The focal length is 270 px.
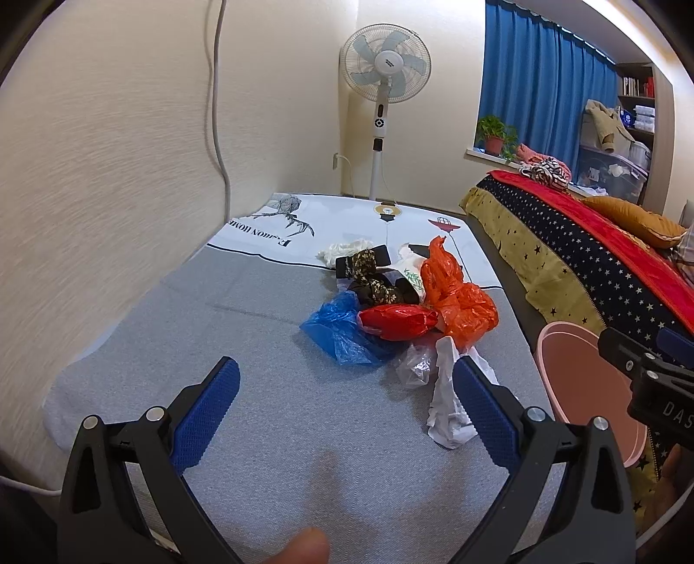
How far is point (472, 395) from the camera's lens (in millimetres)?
86

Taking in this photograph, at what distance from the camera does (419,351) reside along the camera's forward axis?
0.729 ft

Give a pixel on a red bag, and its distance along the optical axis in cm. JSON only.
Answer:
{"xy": [397, 321], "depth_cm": 22.2}

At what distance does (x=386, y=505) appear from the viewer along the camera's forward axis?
0.439 feet

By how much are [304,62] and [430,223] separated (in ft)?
1.998

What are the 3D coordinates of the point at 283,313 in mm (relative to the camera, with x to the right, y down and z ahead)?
(-72, 34, 294)

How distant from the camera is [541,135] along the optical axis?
1619mm

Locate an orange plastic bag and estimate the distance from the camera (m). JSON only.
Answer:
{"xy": [460, 300], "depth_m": 0.255}

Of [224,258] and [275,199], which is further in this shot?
[275,199]

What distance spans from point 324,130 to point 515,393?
3.631 ft

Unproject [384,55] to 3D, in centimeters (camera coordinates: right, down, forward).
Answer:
(16.8, -103.2, 87.2)

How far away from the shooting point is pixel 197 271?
0.336m

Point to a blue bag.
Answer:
(343, 334)

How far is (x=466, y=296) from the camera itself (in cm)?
25.3

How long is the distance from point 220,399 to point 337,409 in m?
0.134

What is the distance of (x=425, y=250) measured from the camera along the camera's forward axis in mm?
457

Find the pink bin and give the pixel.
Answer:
(581, 378)

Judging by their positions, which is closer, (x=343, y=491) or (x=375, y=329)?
(x=343, y=491)

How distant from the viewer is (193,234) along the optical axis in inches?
14.30

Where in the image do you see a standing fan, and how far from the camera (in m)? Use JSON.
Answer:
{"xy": [384, 70], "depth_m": 0.934}

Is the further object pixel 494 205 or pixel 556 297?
pixel 494 205

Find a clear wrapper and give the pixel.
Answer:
(414, 369)

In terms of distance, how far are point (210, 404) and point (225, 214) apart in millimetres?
437
